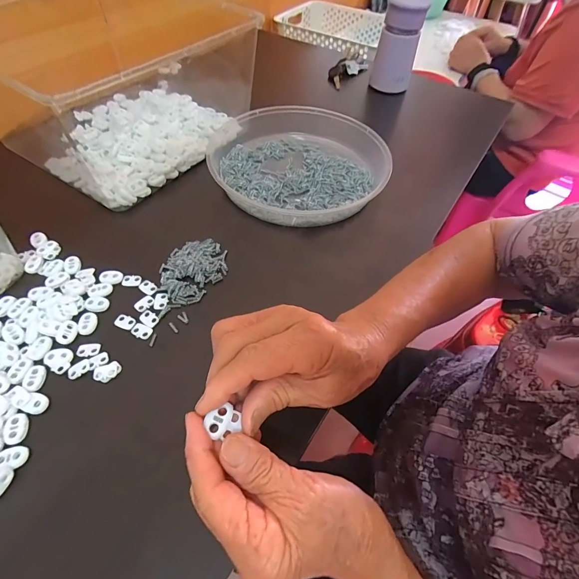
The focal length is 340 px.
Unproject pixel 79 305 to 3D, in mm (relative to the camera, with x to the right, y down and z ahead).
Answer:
(-204, 15, 326)

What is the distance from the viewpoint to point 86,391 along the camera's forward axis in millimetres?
281

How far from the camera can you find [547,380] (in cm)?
22.7

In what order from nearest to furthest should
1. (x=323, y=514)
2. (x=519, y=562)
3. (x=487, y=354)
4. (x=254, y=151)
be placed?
(x=323, y=514) < (x=519, y=562) < (x=487, y=354) < (x=254, y=151)

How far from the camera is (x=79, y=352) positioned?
0.299m

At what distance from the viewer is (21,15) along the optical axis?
18.48 inches

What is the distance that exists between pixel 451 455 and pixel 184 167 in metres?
0.453

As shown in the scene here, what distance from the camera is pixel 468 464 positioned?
25.7 cm

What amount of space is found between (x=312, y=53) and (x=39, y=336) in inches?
32.98

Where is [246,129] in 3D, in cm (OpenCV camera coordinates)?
(-6.5, -24.5, 51.3)

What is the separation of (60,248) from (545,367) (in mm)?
462

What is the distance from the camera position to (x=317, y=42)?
82.9cm

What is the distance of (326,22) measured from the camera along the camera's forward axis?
0.983 meters

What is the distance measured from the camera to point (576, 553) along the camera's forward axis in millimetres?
190

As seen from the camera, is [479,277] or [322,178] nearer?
[479,277]

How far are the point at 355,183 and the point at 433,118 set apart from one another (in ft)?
1.223

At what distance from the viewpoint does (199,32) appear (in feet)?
2.227

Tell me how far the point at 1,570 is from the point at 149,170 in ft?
1.308

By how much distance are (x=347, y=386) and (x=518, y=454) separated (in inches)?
5.30

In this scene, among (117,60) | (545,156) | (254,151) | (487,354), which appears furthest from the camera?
(545,156)

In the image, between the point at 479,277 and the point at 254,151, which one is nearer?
the point at 479,277

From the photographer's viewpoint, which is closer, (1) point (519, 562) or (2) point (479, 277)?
(1) point (519, 562)

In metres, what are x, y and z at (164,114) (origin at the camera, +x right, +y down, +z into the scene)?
(-0.192, -0.270, 0.517)
